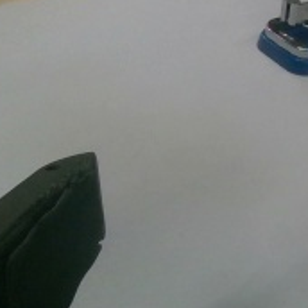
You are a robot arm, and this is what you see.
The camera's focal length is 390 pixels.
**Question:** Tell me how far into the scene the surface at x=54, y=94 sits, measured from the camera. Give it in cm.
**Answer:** 25.4

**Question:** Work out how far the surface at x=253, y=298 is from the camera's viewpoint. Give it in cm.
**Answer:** 14.5

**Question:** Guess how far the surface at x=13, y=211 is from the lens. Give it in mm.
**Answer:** 73

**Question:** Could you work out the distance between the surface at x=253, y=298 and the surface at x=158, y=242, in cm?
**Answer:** 4.6

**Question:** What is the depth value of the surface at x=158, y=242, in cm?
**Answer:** 16.9

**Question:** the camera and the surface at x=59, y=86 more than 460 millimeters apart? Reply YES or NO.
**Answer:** NO

